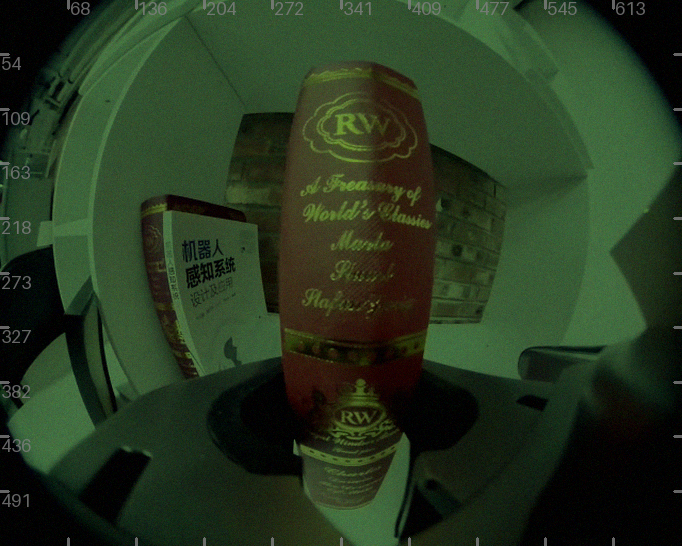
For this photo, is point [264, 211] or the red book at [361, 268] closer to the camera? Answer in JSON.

{"value": "red book at [361, 268]"}

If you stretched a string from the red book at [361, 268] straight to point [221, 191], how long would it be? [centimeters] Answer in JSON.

{"value_cm": 33.5}

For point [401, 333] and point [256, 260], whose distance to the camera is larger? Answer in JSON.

{"value": "point [256, 260]"}

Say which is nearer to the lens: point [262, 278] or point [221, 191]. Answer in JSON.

{"value": "point [221, 191]"}

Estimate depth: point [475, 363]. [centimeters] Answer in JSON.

{"value_cm": 30.6}

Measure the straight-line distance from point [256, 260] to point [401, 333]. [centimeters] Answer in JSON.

{"value_cm": 29.0}

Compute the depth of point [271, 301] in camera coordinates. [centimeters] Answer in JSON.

{"value_cm": 38.9}

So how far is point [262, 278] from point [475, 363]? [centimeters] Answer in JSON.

{"value_cm": 57.9}

